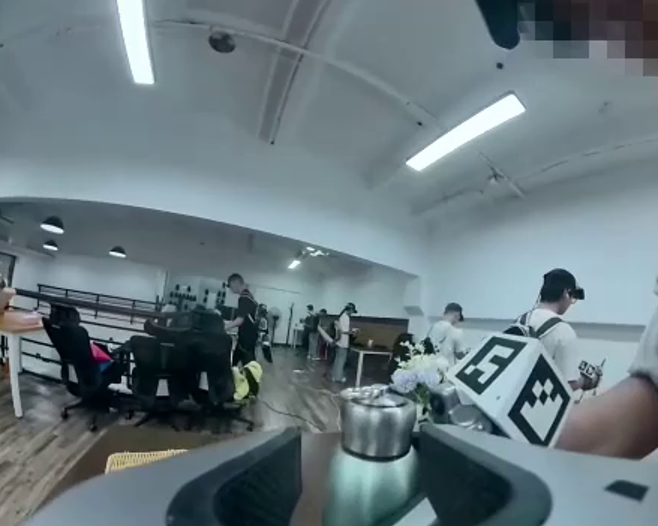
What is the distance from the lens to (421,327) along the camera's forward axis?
12.248ft

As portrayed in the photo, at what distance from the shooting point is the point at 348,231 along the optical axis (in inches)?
139.53

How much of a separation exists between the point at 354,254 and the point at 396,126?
1853 mm

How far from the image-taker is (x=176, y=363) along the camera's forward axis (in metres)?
1.590

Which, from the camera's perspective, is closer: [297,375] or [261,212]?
[261,212]

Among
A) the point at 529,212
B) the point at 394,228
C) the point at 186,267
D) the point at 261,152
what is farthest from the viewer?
the point at 186,267

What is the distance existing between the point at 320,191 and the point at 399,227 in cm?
148.6

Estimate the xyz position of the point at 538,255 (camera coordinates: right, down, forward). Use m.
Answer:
(2.558, -0.227, 2.147)

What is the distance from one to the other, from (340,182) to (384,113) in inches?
51.48

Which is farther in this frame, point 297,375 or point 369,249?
point 297,375

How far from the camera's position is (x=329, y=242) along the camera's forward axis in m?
3.402

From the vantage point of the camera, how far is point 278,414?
8.238 ft

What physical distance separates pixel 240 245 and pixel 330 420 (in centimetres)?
454.7

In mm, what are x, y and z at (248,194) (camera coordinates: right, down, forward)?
(-1111, -963, 3144)

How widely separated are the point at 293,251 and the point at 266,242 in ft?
2.299

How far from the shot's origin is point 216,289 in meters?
5.747

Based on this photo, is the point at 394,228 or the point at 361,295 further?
the point at 361,295

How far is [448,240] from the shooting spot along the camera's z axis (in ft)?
11.948

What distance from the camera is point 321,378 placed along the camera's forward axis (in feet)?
14.698

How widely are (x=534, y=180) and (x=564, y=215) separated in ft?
2.024

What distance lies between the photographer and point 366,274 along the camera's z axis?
5.637 metres

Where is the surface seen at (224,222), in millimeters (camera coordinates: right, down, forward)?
(-1379, -561, 2985)

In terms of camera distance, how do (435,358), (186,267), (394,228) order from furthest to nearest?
(186,267), (394,228), (435,358)
